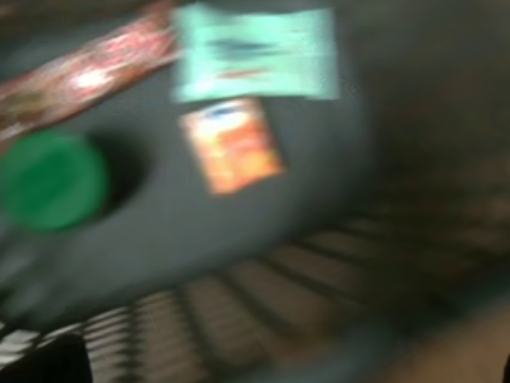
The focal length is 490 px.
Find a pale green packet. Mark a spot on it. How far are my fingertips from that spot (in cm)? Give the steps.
Where the fingertips would meet: pixel (289, 363), depth ~ 9.5 cm
Pale green packet: pixel (252, 54), depth ~ 44.2 cm
Forward = object depth - fingertip depth = 44.2 - 9.5 = 34.7 cm
Right of the fingertips ~ -3.7 cm
Down from the fingertips ~ -15.9 cm
Straight-line distance = sqrt(forward**2 + right**2 + down**2) = sqrt(34.7**2 + (-3.7)**2 + (-15.9)**2) = 38.3 cm
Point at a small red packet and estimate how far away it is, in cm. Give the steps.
Position in the image: (225, 128)
Opposite edges: (217, 105), (248, 184)
Size in the image = sqrt((248 - 217)**2 + (184 - 105)**2) = 85 px
True size ~ 7.5 cm
Distance from the camera = focal length * true size / size in the image = 490 * 7.5 / 85 = 43.2 cm
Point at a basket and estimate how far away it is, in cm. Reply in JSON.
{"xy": [488, 81], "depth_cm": 30.6}
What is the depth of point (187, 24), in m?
0.418
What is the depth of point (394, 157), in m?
0.423
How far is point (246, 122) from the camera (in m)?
0.433
